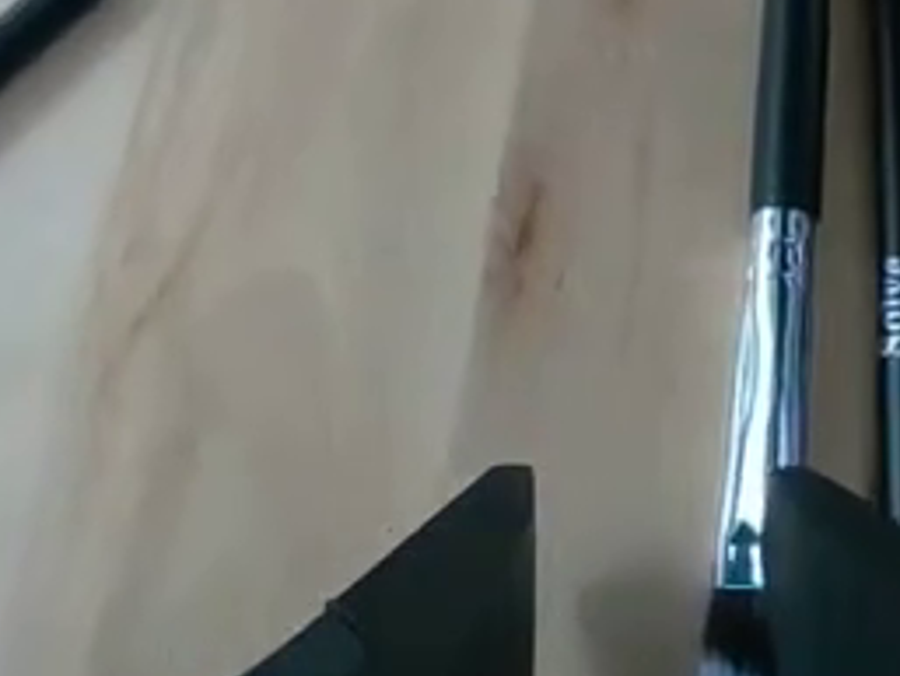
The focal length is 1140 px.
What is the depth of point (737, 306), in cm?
12.6
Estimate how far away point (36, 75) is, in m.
0.134
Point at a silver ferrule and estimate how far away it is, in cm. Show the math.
Location: (765, 443)
Edges: (750, 586), (790, 210)
Apparent size = sqrt((790 - 750)^2 + (586 - 210)^2) = 378 px
True size ≈ 4.1 cm
Distance from the camera = focal length * true size / apparent size = 1140 * 4.1 / 378 = 12.4 cm
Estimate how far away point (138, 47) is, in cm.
13.6
